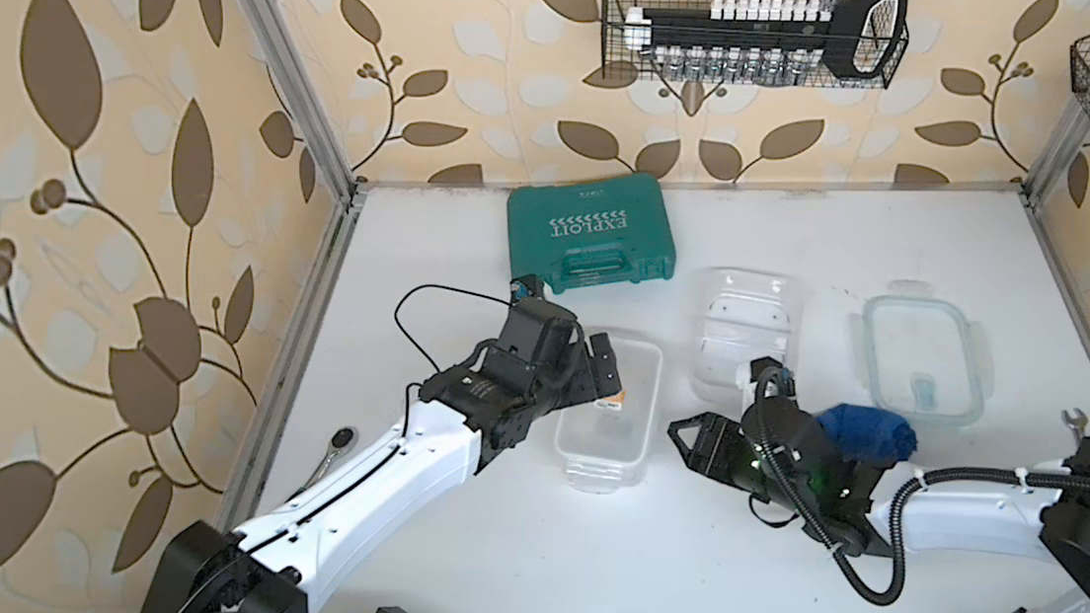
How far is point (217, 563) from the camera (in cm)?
43.3
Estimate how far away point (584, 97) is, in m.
1.124
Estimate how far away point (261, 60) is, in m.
1.037
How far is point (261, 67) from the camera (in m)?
1.040
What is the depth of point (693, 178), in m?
1.258
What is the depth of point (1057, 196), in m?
1.223
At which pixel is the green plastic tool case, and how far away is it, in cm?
(560, 237), 110.4 cm
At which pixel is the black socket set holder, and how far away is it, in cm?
(862, 29), 85.3 cm
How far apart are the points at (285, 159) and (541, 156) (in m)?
0.389
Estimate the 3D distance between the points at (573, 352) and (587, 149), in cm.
53.1
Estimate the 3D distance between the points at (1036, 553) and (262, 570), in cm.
50.7
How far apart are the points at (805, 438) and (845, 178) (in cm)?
70.1
